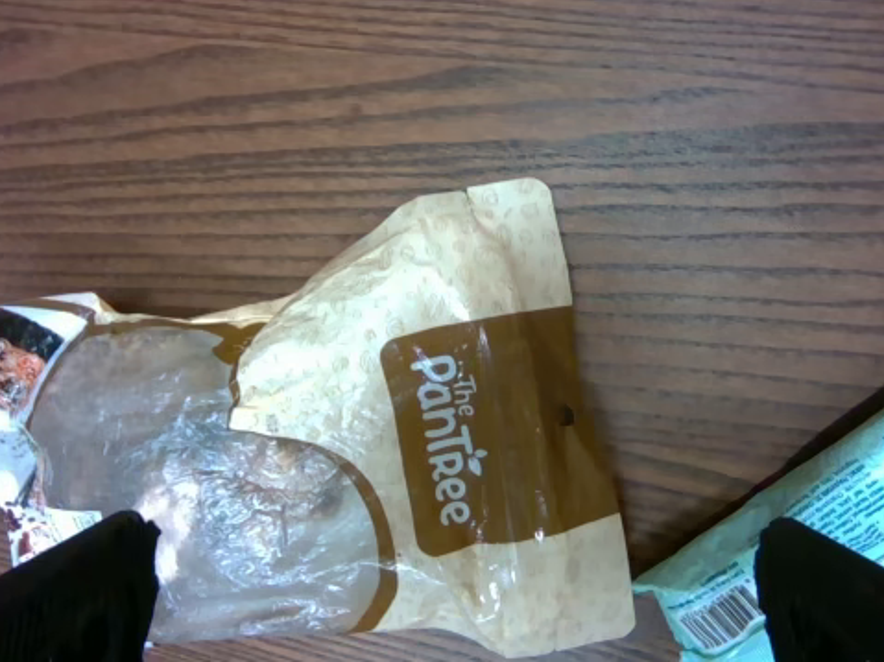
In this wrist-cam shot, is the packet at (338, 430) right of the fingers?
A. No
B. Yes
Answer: A.
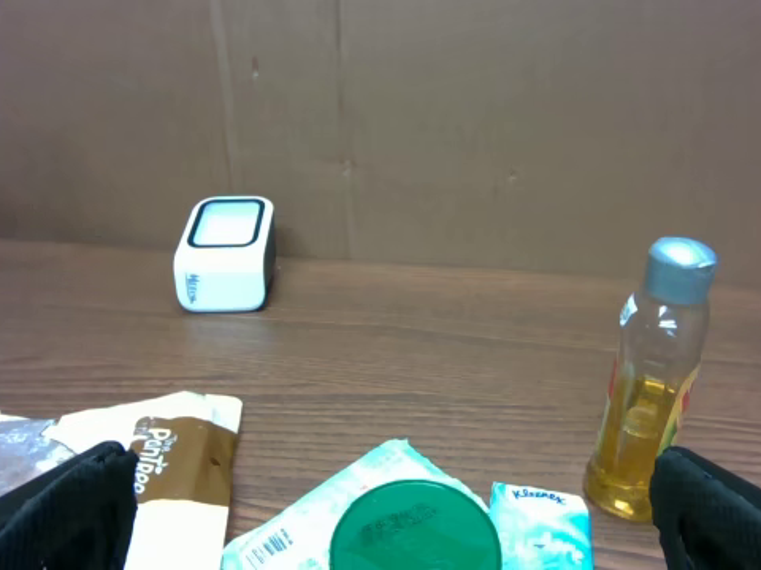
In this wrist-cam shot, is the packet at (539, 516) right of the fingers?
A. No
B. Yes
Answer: B.
